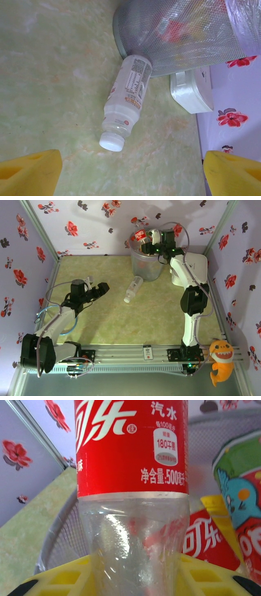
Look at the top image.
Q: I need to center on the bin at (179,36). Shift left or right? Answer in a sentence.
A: Aligning the TCP with the bin at (179,36) requires a shift to the right.
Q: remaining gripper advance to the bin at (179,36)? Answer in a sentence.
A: The approach depth from the fingertips to the bin at (179,36) is about 26.1 centimetres.
